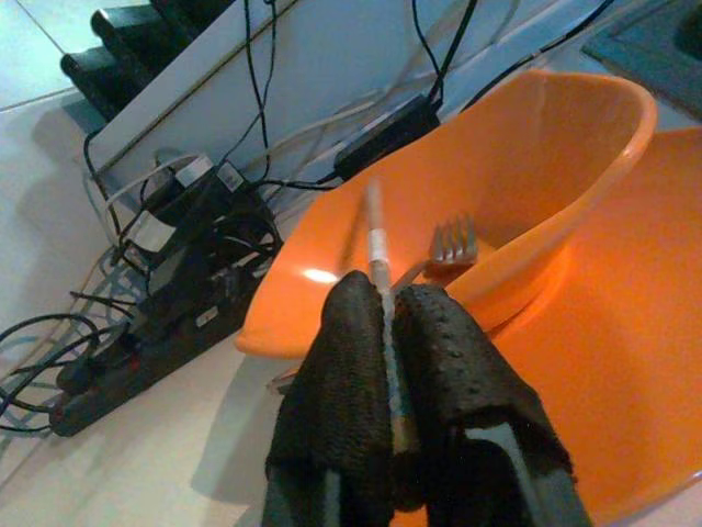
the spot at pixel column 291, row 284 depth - 0.245 meters.
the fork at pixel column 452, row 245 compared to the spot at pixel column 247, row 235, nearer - The fork at pixel column 452, row 245.
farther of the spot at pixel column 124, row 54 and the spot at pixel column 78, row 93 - The spot at pixel column 78, row 93.
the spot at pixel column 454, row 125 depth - 0.259 meters.
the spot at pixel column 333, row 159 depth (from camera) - 0.564 meters.
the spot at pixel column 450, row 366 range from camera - 0.063 meters.
